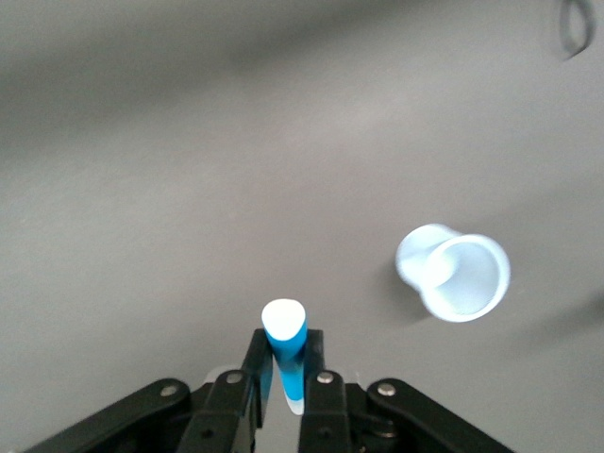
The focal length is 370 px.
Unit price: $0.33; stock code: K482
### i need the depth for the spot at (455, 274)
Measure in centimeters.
Around 45.8 centimetres

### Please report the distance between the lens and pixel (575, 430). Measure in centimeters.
Around 52.3 centimetres

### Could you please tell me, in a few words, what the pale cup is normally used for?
Holding drinks

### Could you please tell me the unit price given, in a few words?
$0.33

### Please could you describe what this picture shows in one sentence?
Black gripper fingers hold a blue cylindrical object with white ends above a plain grey surface, with a pale, whitish cup lying to the right.

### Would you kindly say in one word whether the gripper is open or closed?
Closed

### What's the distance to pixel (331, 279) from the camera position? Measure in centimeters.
Around 46.0 centimetres

